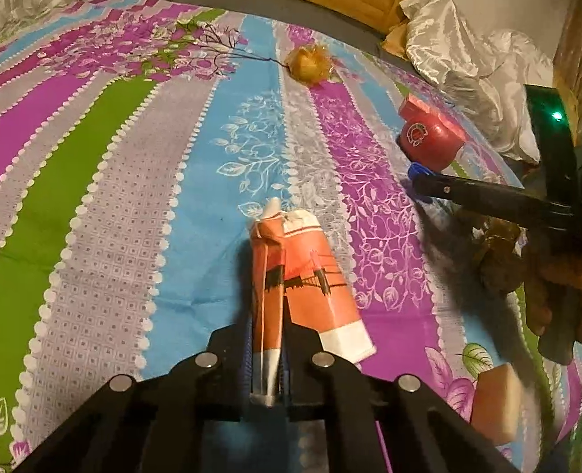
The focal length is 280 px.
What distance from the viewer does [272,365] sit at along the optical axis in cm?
8.9

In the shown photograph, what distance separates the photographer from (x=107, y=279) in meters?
0.110

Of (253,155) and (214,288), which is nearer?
(214,288)

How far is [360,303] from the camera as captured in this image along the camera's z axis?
6.20 inches

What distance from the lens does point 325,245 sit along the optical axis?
5.82 inches

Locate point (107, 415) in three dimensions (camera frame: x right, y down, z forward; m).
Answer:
(-0.044, 0.044, 0.046)

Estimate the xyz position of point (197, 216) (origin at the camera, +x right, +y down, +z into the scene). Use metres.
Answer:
(-0.052, -0.011, 0.150)

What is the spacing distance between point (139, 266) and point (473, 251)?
0.986 ft

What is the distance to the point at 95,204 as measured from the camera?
5.04 inches

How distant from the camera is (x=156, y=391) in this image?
0.063 m

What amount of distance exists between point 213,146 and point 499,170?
68.3cm

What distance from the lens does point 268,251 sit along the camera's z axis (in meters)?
0.116

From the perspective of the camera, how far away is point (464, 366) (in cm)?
16.1

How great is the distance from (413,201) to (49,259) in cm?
28.4

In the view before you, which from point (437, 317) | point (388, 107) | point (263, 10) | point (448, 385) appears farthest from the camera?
point (263, 10)

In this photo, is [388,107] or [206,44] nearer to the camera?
[206,44]

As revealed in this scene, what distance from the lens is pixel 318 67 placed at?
335 millimetres

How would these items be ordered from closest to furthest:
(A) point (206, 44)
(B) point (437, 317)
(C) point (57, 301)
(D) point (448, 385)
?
(C) point (57, 301), (D) point (448, 385), (B) point (437, 317), (A) point (206, 44)

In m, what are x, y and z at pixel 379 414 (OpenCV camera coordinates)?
(0.027, 0.051, 0.065)

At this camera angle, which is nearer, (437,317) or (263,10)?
(437,317)

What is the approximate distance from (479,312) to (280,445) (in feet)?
0.680

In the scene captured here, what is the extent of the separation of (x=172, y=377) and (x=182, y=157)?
148 mm

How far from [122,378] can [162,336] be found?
4.8 cm
